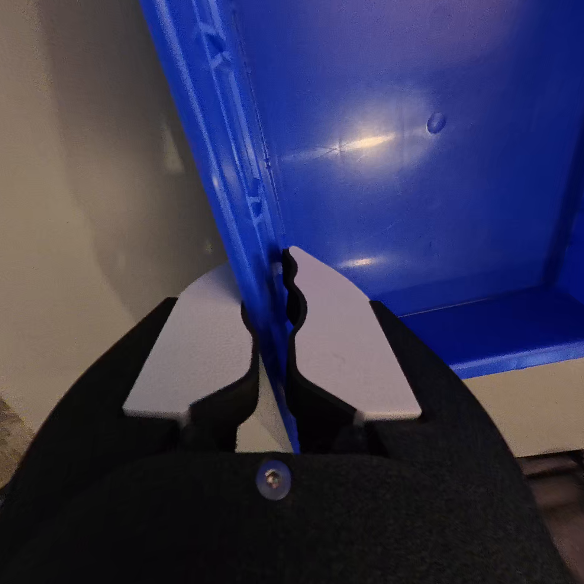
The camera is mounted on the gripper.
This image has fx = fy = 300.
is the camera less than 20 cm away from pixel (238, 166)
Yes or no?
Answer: yes
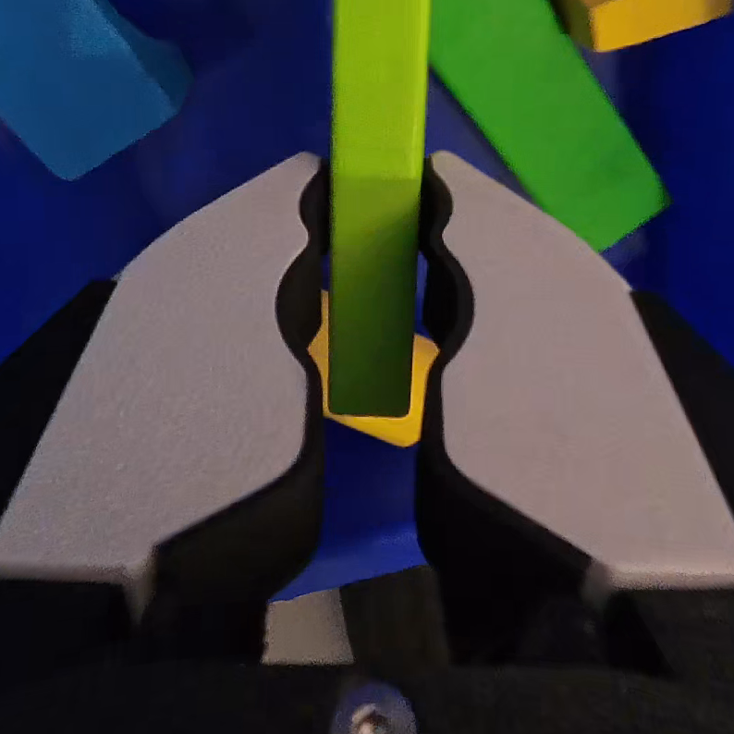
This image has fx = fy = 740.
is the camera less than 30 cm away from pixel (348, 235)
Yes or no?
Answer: yes
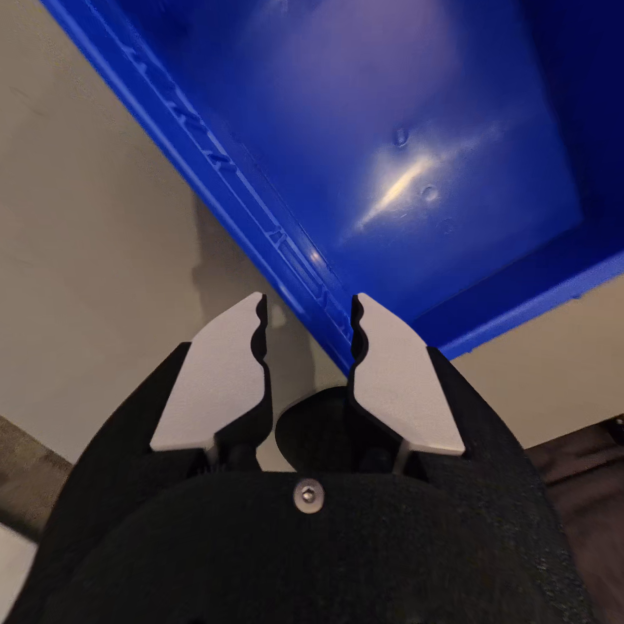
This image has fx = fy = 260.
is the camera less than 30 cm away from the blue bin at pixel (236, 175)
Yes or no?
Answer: yes
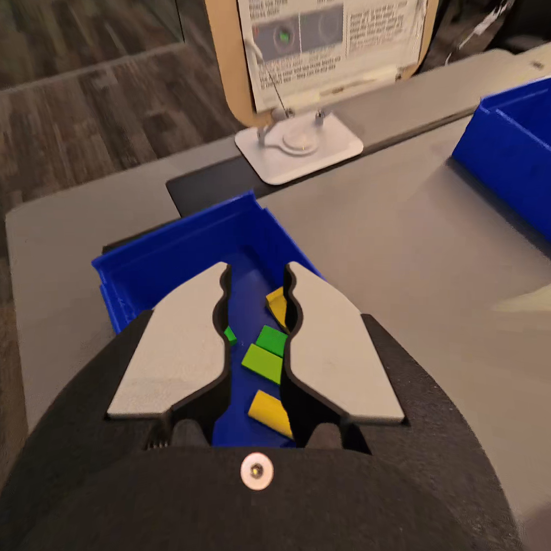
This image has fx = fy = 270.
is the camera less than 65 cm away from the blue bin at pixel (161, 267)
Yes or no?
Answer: yes
